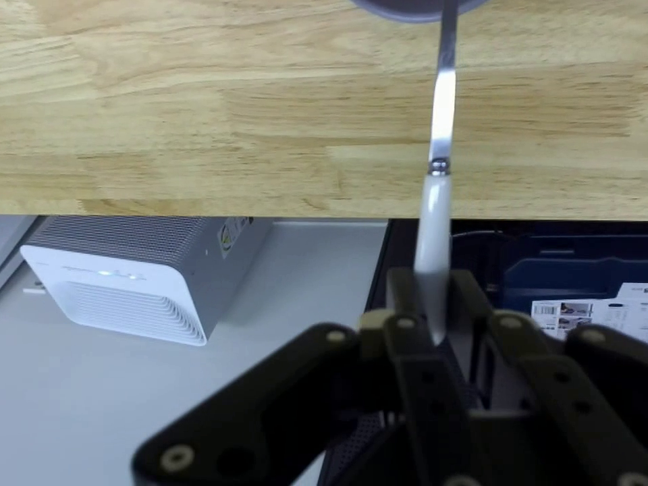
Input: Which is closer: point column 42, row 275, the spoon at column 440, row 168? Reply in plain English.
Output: It looks like the spoon at column 440, row 168 is nearer.
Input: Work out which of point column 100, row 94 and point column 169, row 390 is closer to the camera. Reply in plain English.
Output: Point column 100, row 94, by the look of it.
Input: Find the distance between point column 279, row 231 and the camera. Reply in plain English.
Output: Roughly 131.5 centimetres from the viewpoint.
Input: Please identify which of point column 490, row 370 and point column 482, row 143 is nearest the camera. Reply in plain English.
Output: Point column 490, row 370 sits closer.
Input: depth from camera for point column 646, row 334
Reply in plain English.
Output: Around 72.3 centimetres.
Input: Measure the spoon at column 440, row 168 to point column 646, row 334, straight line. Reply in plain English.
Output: Looks like 73.8 centimetres.
